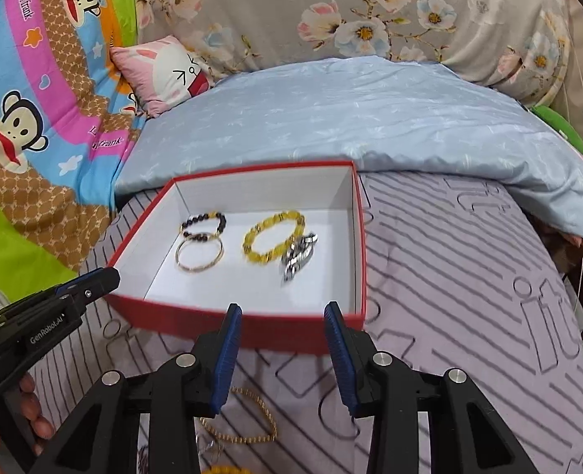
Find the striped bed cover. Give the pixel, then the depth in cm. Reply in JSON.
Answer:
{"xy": [468, 300], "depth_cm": 19.2}

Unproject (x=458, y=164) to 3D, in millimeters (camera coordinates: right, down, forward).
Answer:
(250, -110, 317)

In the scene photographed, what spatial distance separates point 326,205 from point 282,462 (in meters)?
0.269

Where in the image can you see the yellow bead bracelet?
(272, 235)

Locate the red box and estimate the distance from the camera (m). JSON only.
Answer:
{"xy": [267, 332], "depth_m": 0.163}

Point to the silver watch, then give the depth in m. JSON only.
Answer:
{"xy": [300, 255], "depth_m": 0.254}

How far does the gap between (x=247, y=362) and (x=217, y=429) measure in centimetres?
6.2

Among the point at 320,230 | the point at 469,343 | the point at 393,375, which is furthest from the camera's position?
the point at 320,230

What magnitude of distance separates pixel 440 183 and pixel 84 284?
1.369 ft

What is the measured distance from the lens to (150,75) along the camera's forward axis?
68.3 cm

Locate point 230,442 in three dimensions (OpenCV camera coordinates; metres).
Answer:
(-0.044, 0.152, 0.143)

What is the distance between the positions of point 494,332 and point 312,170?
9.78 inches

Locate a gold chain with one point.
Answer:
(248,419)

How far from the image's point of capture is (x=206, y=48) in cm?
85.6

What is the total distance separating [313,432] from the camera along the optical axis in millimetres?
145

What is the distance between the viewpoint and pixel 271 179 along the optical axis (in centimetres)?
29.5

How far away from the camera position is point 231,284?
25.1 centimetres

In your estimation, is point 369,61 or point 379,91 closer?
point 379,91

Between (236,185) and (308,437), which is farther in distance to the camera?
(236,185)

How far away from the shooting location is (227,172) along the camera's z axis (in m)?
0.297

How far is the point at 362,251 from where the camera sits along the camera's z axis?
174mm

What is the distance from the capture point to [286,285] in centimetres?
24.1

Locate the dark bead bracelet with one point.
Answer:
[203,223]
